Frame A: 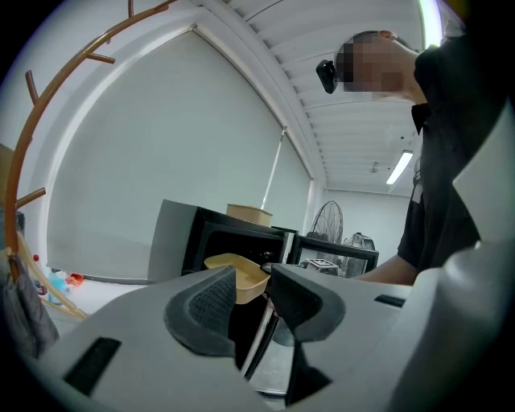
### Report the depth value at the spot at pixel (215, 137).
0.9m

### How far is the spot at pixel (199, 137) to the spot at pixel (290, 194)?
1.7m

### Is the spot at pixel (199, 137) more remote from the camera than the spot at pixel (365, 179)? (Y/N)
N

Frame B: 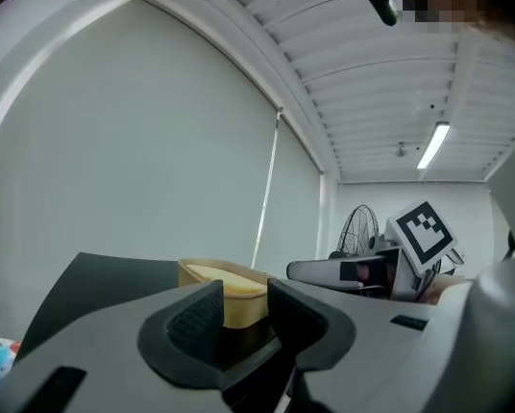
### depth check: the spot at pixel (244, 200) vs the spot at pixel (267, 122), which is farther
the spot at pixel (267, 122)

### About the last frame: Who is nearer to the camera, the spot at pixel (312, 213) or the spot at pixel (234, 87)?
the spot at pixel (234, 87)

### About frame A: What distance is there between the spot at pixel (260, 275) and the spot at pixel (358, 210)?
4.3m

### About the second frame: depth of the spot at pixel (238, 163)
1.1m

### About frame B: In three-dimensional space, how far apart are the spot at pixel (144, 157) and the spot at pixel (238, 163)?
0.6m

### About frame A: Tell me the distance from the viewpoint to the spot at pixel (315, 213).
3.0m

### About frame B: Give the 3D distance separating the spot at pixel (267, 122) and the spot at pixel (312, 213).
1.6m

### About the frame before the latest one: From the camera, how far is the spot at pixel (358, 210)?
3.1m

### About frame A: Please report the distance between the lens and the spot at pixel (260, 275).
0.3m

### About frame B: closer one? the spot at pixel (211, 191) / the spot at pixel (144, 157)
the spot at pixel (144, 157)

